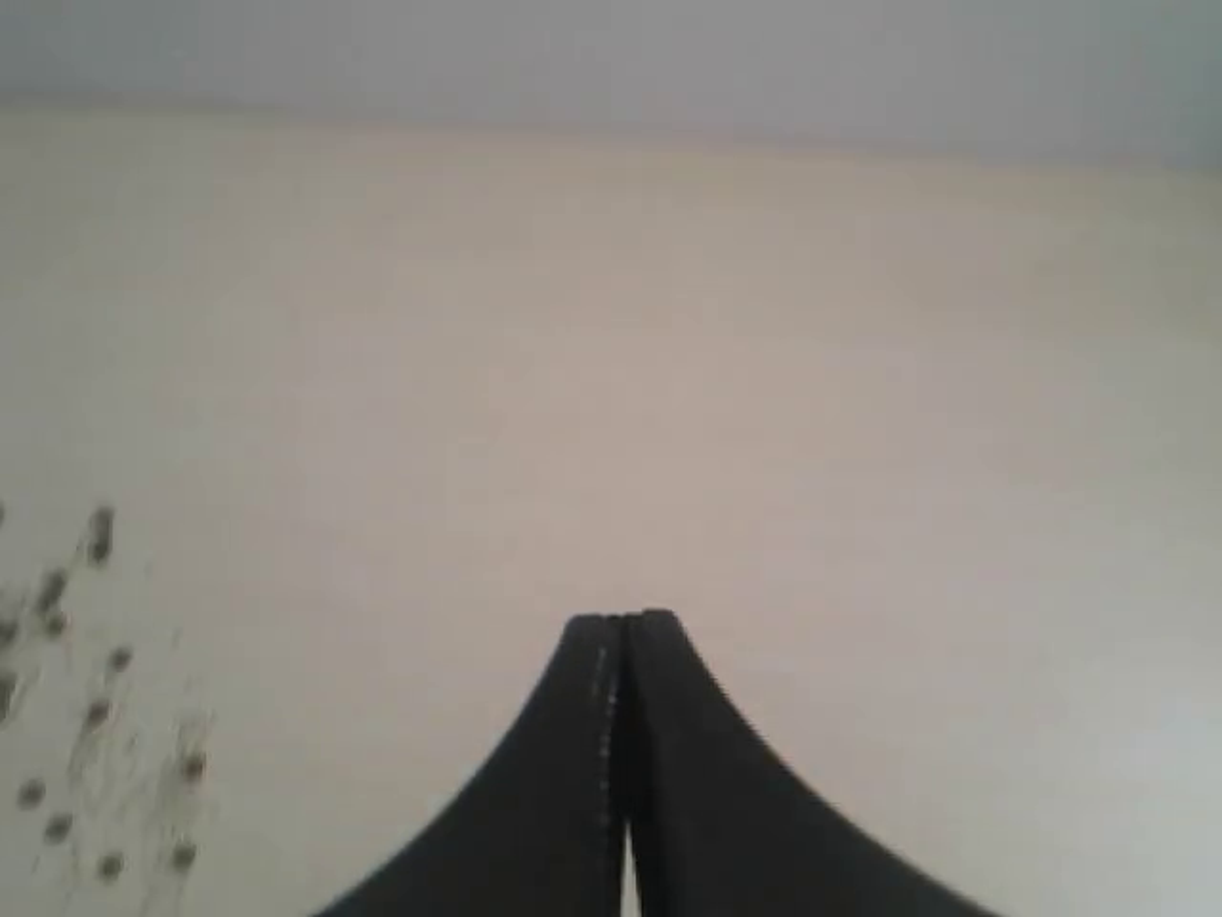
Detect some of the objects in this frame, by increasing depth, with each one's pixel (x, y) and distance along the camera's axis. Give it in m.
small dark bean: [109, 866], 0.382 m
small dark bean: [182, 856], 0.385 m
small dark bean: [58, 828], 0.387 m
small dark bean: [33, 791], 0.392 m
small dark bean: [193, 765], 0.402 m
small dark bean: [119, 660], 0.420 m

